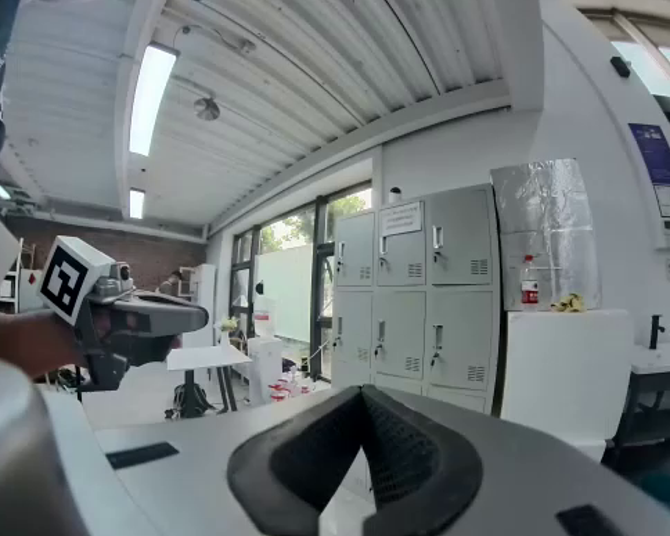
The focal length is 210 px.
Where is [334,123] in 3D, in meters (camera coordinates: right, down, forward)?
(-0.036, -1.369, 1.806)

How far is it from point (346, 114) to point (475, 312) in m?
1.909

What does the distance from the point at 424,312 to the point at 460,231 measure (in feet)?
1.316

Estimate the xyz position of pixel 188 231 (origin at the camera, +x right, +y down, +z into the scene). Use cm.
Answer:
(-335.7, -85.5, 440.0)

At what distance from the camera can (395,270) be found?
1024 millimetres

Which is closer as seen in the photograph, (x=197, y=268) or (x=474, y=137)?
(x=474, y=137)

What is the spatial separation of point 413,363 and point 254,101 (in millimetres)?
2244

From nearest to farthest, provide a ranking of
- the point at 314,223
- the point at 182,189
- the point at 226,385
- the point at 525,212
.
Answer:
the point at 525,212 → the point at 226,385 → the point at 314,223 → the point at 182,189

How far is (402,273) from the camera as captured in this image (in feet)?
3.265

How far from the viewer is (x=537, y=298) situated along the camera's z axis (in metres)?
0.598

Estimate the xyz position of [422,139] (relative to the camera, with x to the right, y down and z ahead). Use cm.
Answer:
(68.8, -107.3, 148.9)

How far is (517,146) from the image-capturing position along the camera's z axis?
984 millimetres

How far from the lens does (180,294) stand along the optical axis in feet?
13.863

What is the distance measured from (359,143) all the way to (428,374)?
190.3 cm

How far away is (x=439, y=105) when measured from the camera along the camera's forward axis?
1.285 metres

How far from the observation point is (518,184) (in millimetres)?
716

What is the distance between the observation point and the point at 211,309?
12.828 feet

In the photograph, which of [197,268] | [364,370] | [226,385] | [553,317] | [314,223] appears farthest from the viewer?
[197,268]

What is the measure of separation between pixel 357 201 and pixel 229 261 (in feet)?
10.451

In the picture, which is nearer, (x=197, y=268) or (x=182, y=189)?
(x=182, y=189)

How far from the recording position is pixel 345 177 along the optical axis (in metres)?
2.177

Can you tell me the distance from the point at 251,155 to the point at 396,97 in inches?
67.26

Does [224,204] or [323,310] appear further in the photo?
[224,204]
